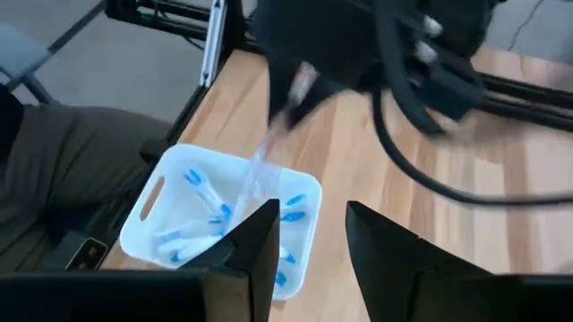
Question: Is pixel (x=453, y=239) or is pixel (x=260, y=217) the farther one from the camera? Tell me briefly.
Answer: Probably pixel (x=453, y=239).

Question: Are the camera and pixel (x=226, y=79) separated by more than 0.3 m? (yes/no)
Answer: yes

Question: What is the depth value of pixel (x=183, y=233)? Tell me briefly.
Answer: Somewhere near 0.357 m.

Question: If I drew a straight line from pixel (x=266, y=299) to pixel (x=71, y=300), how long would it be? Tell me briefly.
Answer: ~0.052 m

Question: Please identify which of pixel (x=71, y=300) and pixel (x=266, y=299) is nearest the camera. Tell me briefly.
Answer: Looks like pixel (x=71, y=300).

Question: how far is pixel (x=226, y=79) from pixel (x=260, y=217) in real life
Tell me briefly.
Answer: They're about 0.477 m apart.

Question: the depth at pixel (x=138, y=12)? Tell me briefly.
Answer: I'd estimate 0.582 m.

